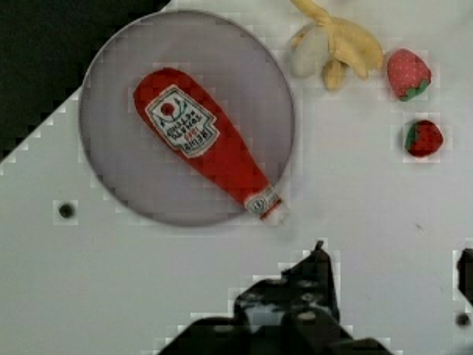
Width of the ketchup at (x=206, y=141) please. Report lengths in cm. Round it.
6 centimetres.
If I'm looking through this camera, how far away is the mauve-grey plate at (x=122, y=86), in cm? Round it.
51 centimetres.
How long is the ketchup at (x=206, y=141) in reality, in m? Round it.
0.21 metres.
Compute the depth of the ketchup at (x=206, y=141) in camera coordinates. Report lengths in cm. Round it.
50 centimetres.
